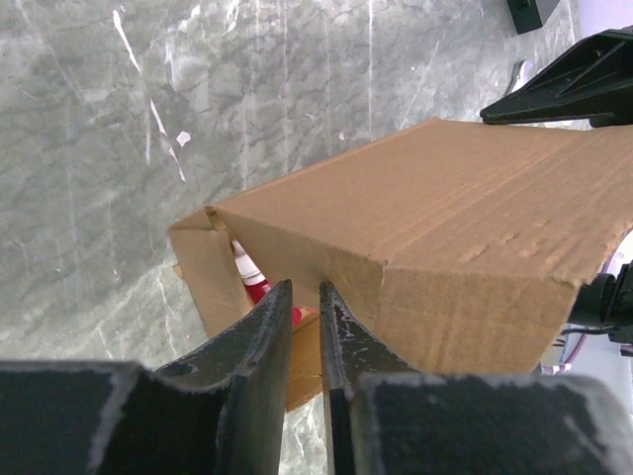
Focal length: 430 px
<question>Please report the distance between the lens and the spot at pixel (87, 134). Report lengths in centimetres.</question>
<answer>about 19.0 cm</answer>
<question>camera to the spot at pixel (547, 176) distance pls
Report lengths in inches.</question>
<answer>about 6.3 in</answer>
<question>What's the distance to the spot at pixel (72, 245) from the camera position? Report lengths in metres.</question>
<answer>about 0.188 m</answer>
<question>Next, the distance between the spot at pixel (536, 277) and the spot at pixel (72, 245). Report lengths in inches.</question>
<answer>about 7.2 in</answer>
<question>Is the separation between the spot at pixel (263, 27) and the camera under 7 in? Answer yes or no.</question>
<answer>no</answer>
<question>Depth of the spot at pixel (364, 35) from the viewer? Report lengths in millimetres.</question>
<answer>about 299 mm</answer>
